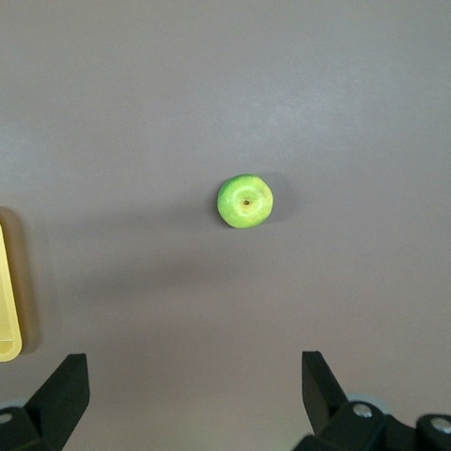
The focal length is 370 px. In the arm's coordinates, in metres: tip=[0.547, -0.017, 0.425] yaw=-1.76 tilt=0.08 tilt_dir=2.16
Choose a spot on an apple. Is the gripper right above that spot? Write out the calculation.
Apple: pixel (245, 202)
Spot straight below the gripper: (225, 217)
Error right in the image ≈ 0.030 m
Error up in the image ≈ 0.030 m
Image right, in the arm's axes = (cos(yaw), sin(yaw)) = (cos(-1.76), sin(-1.76)) = (-0.188, -0.982)
Image up, in the arm's axes = (-sin(yaw), cos(yaw)) = (0.982, -0.188)
Move = error right × image right + error up × image up = 0.030 × (-0.188, -0.982) + 0.030 × (0.982, -0.188) = (0.024, -0.035) m
Target = tip + move = (0.547, -0.017) + (0.024, -0.035) = (0.571, -0.052) m
Distance to move = √(0.024² + (-0.035)²) = 0.042 m
Lined up (within 0.02 m)? 0.042 ≥ 0.02, so no
